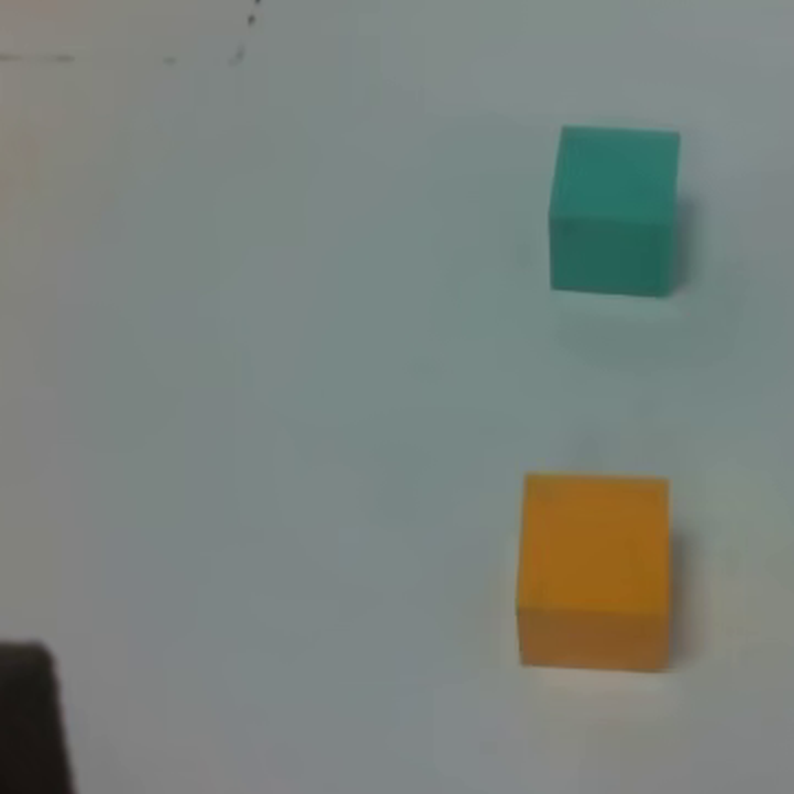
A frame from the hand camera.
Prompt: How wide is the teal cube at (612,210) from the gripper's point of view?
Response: 4.1 cm

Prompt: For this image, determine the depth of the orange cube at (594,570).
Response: 35.4 cm

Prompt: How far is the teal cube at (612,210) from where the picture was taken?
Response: 43.0 cm

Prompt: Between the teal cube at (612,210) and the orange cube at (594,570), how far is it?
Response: 12.9 cm

